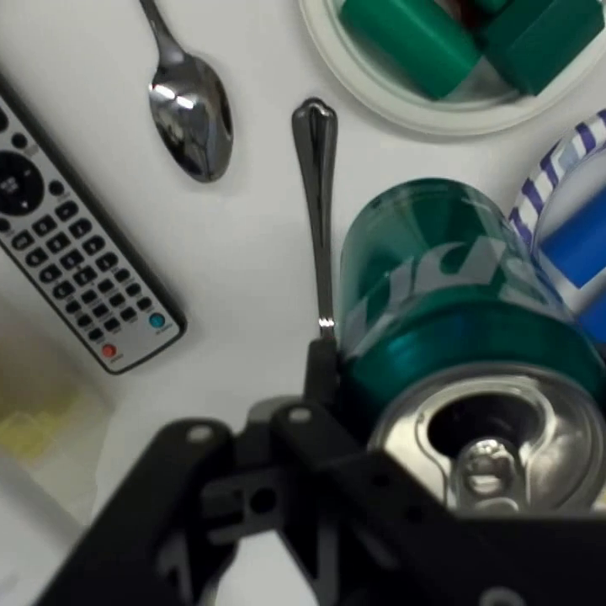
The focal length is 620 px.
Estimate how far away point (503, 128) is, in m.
0.293
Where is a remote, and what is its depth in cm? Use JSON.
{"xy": [45, 226], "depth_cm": 28.7}
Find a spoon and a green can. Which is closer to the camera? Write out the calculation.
Spoon: at (193, 119), depth ≈ 27.8 cm
Green can: at (450, 278), depth ≈ 14.2 cm
Comparison: 14.2 < 27.8
Answer: green can
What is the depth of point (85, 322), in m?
0.303
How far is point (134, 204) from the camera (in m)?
0.305
